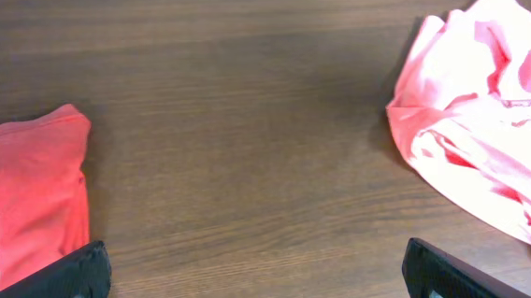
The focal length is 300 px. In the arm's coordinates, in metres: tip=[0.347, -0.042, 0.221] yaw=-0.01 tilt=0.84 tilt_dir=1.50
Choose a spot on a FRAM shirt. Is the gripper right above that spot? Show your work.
FRAM shirt: at (21, 181)
Spot straight below the gripper: (241, 266)
Error right in the picture ≈ -0.207 m
Error up in the picture ≈ 0.070 m
Picture right, in the arm's axes = (cos(yaw), sin(yaw)) = (cos(-0.01), sin(-0.01)) = (1.000, -0.010)
Picture up, in the arm's axes = (-sin(yaw), cos(yaw)) = (0.010, 1.000)
Move = error right × picture right + error up × picture up = -0.207 × (1.000, -0.010) + 0.070 × (0.010, 1.000) = (-0.206, 0.072) m
New position = tip + move = (0.347, -0.042) + (-0.206, 0.072) = (0.141, 0.030) m
Length of the move = √((-0.206)² + 0.072²) = 0.218 m
Lined up (within 0.02 m)? 0.218 ≥ 0.02, so no
